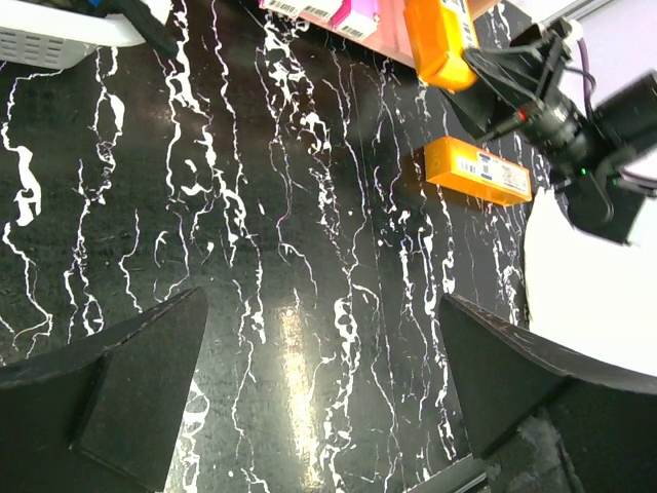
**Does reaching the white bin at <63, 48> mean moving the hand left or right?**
Going by the photo, left.

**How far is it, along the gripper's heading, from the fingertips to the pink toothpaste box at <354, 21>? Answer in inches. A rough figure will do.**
Approximately 14 in.

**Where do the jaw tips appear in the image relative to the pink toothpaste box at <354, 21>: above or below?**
In the image, the jaw tips are below the pink toothpaste box at <354, 21>.

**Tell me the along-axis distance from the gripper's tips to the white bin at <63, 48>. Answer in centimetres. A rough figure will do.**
About 16 cm along the axis.

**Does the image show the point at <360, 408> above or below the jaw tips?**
The point at <360, 408> appears below the jaw tips in the image.

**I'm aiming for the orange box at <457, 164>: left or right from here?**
I'm going with right.

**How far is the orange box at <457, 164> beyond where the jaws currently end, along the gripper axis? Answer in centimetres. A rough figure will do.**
31 cm from the fingertips.

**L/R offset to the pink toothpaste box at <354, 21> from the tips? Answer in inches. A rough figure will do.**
From here, 1 in to the right.

